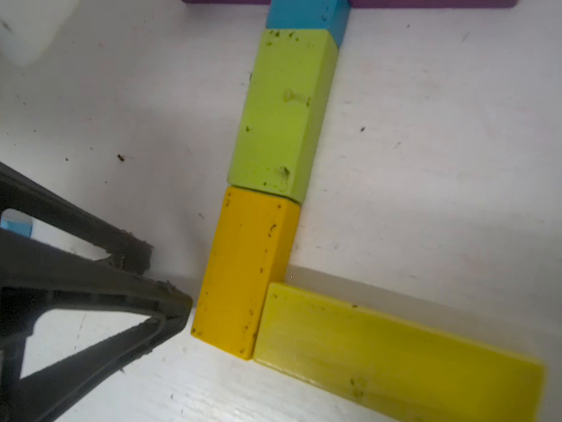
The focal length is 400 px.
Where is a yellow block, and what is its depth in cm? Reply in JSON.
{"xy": [455, 387], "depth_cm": 12.1}
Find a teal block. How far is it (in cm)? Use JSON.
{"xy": [310, 2], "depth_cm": 15.5}
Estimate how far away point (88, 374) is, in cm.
13.7
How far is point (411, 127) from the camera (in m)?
0.148
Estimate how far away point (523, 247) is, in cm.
12.9
